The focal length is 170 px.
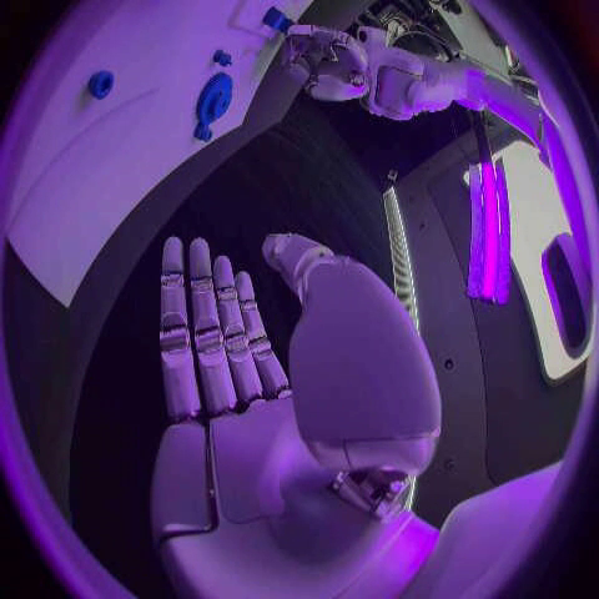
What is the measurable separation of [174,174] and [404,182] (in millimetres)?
3356

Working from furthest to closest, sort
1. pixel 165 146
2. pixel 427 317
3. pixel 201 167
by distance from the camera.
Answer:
pixel 427 317 → pixel 201 167 → pixel 165 146

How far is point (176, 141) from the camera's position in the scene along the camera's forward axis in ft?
0.471

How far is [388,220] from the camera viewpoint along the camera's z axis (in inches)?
97.35

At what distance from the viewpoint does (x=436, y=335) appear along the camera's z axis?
1.294 m

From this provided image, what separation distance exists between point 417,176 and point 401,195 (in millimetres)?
403

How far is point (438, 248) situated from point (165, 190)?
2.330m

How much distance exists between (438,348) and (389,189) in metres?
2.525

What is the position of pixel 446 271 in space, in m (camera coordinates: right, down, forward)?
(1.624, -0.234, 1.372)

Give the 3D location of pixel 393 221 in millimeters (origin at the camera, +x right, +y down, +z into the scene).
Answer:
(1596, -1006, 2355)

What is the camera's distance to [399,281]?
1.938 metres

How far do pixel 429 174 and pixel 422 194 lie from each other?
35.9 centimetres

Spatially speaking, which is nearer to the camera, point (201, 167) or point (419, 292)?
point (201, 167)

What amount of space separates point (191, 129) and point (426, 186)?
298.7 centimetres

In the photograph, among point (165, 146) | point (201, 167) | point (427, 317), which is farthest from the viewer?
point (427, 317)

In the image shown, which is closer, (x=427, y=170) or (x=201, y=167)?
(x=201, y=167)

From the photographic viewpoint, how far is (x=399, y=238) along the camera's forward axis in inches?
84.62

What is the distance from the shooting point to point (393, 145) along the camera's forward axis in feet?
6.984

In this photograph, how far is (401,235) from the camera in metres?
2.144

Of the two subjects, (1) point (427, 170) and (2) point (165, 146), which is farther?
(1) point (427, 170)

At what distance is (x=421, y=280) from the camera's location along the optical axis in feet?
5.401

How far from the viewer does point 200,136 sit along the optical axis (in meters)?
0.170

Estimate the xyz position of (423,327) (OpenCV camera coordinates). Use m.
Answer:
(1.335, 0.244, 1.443)
